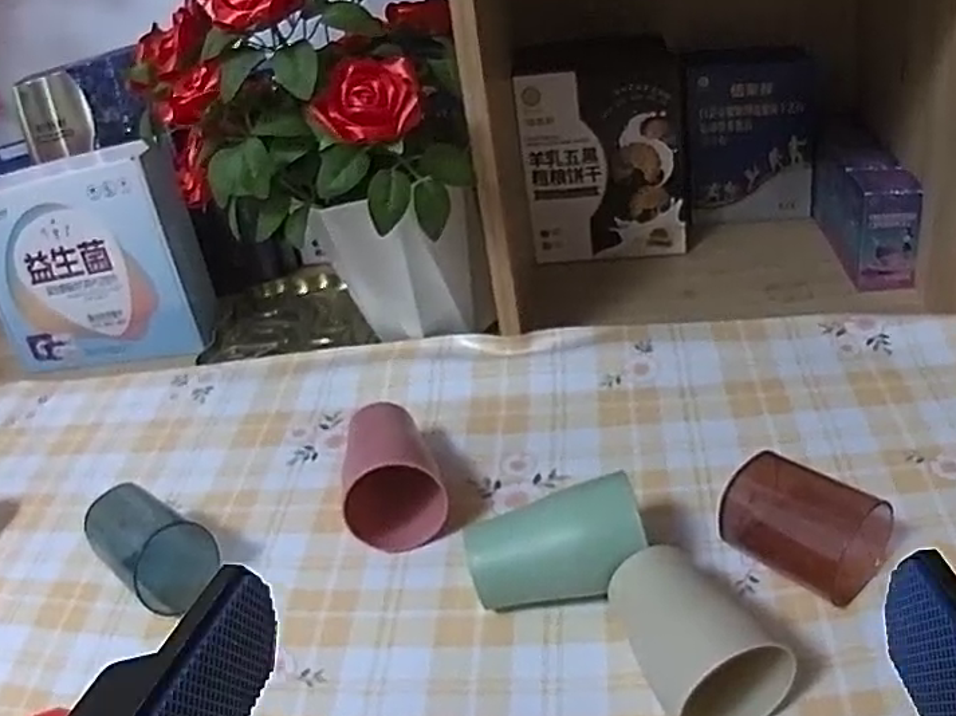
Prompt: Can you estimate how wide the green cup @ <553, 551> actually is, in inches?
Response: Around 2.5 inches, I'd say.

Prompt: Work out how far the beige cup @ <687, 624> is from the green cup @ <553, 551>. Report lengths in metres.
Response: It's about 0.101 metres.

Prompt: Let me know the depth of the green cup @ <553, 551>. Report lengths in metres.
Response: I'd say 0.474 metres.

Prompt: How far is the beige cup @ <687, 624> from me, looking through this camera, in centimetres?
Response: Approximately 40.4 centimetres.

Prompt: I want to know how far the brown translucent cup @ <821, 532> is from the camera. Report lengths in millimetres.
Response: 459 millimetres, roughly.

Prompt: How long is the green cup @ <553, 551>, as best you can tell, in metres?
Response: 0.105 metres end to end.

